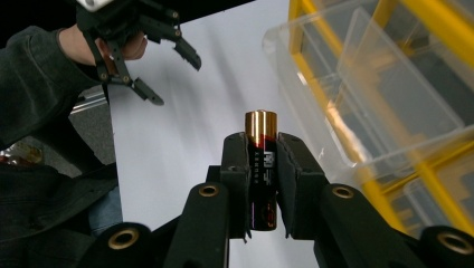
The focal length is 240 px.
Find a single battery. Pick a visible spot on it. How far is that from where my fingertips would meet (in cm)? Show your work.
Where the fingertips would meet: at (256, 148), depth ≈ 11.2 cm
Single battery: at (261, 168), depth ≈ 9.7 cm
Forward = object depth - fingertip depth = 9.7 - 11.2 = -1.5 cm
Right of the fingertips ≈ 0.1 cm
Down from the fingertips ≈ 0.7 cm
Total distance = √(forward² + right² + down²) = √((-1.5)² + 0.1² + 0.7²) = 1.7 cm
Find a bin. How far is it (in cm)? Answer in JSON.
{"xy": [358, 84], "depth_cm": 24.6}
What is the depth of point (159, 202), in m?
0.332
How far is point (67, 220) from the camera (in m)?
0.373
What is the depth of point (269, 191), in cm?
9.6
